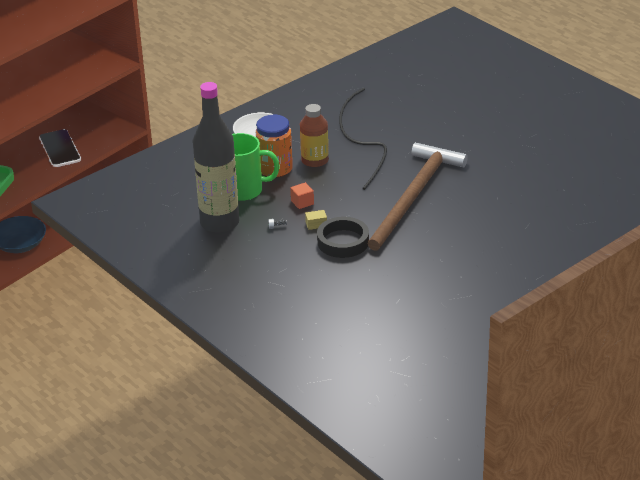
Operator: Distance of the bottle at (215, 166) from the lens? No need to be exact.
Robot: Around 10 ft
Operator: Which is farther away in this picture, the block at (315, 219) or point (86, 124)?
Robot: Point (86, 124)
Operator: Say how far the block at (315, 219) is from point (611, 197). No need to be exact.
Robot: Around 2 ft
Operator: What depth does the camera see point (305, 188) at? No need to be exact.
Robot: Around 10 ft
